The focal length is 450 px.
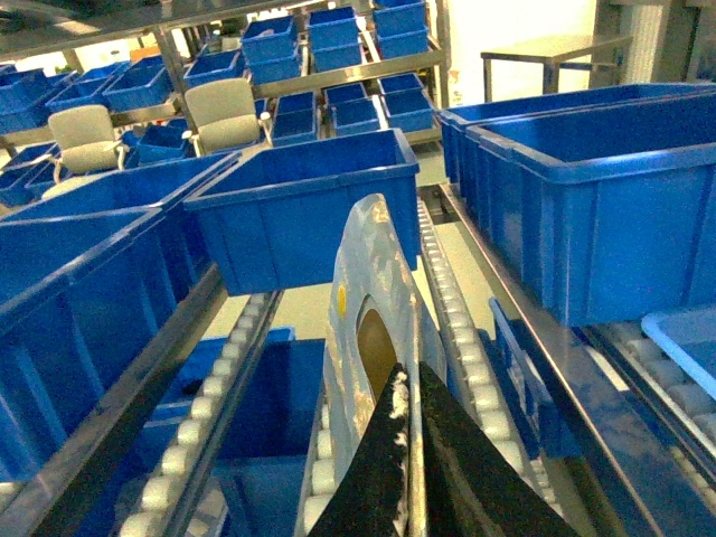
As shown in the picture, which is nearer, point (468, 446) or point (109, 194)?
point (468, 446)

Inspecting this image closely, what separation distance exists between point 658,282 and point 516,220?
0.505ft

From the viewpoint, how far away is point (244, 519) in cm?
65.4

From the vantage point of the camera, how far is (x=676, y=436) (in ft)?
1.13

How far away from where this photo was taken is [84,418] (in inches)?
17.72

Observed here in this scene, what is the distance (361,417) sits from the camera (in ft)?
0.48

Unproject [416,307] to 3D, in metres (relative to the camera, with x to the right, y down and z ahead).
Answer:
(0.012, 0.008, 0.111)

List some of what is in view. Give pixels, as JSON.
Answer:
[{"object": "steel bench", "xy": [548, 50]}]

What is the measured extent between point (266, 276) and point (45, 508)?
1.299 ft

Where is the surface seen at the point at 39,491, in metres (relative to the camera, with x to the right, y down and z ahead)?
(-0.276, 0.182, 0.375)

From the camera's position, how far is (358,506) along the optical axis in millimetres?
62

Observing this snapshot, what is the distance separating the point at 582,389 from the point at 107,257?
48.9cm

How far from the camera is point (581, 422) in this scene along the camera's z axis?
34.5 centimetres

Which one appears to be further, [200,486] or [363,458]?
[200,486]

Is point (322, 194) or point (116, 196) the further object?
point (116, 196)

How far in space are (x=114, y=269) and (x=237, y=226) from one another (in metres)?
0.18

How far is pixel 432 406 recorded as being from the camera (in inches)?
3.18

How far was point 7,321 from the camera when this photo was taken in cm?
37.0
